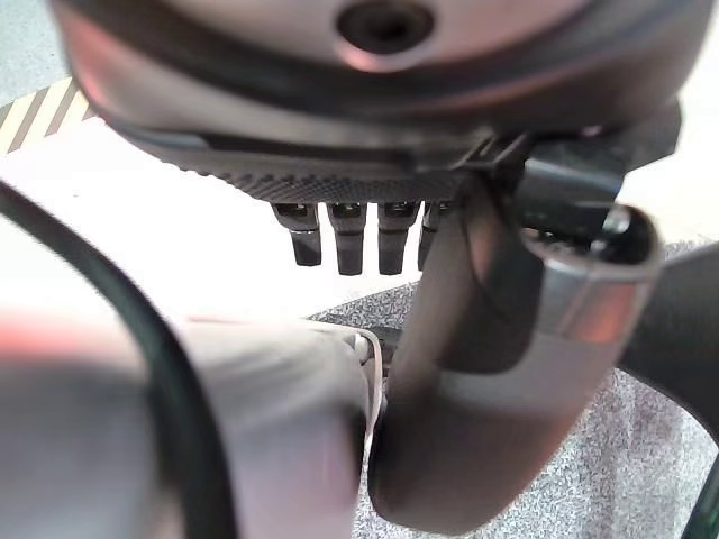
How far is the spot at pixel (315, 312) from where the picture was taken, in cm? roughly 55.4 centimeters
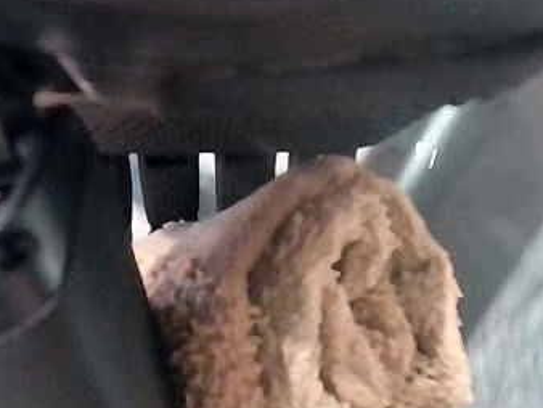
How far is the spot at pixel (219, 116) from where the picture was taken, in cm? roughly 6.9 centimeters
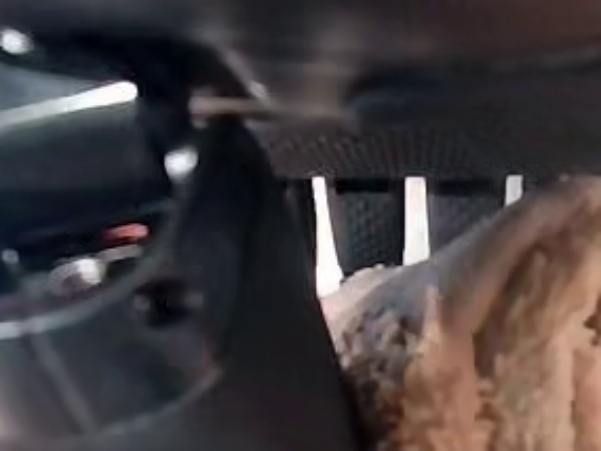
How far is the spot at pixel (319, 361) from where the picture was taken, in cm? roughly 7.1 centimeters
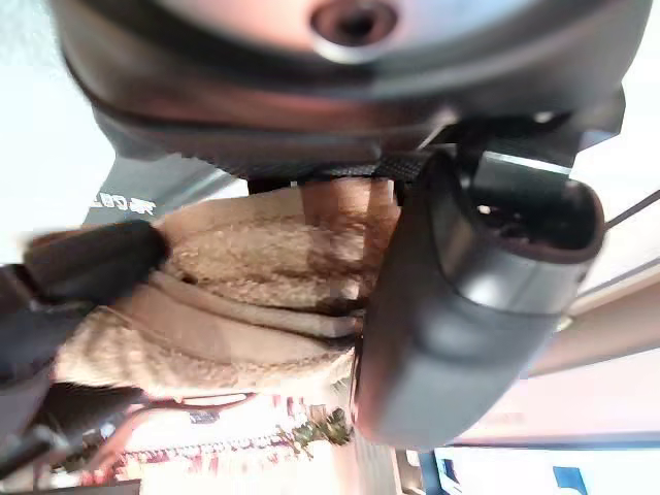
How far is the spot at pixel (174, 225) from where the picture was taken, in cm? roughly 10.2 centimeters
